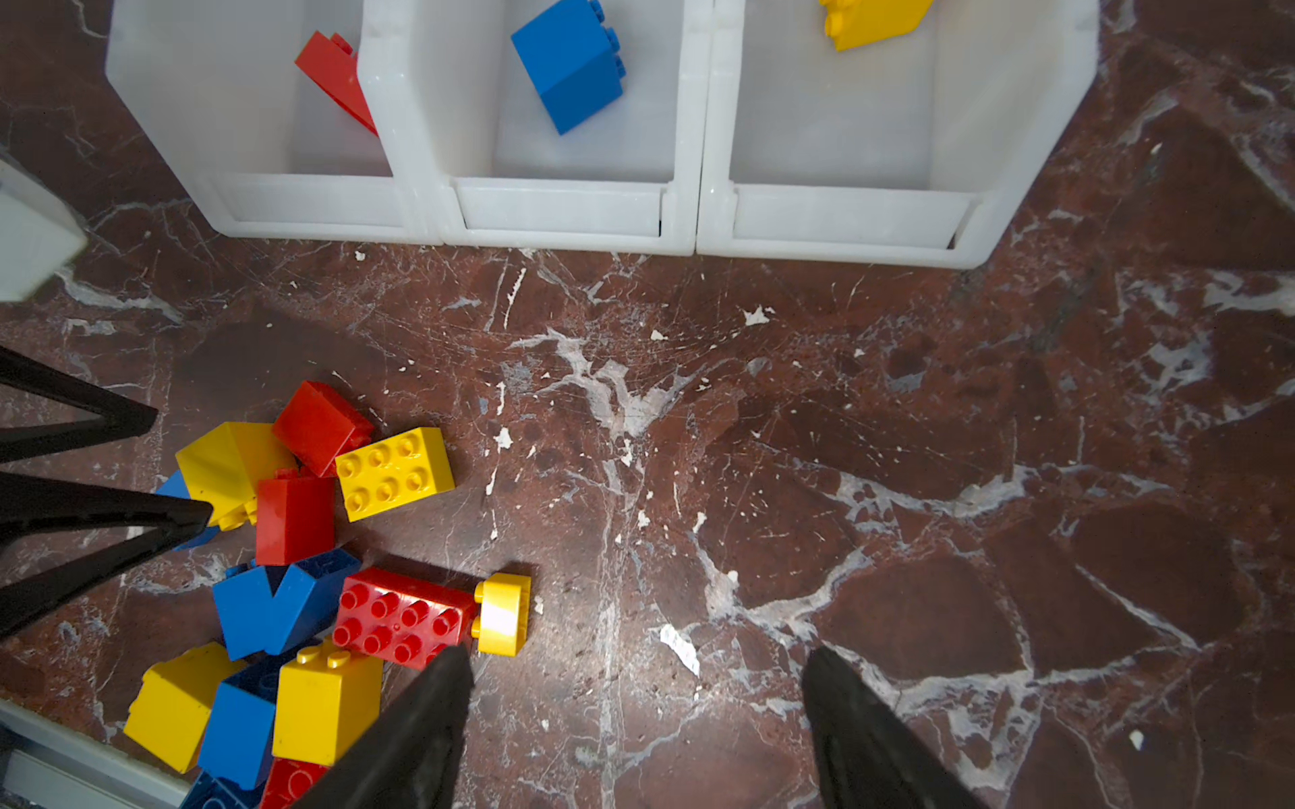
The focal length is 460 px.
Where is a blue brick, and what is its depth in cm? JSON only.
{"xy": [564, 43], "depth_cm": 20.8}
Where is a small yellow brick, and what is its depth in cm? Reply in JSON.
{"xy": [330, 683], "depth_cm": 21.2}
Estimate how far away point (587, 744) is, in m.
0.228
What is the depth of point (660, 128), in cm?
23.6
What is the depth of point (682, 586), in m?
0.227
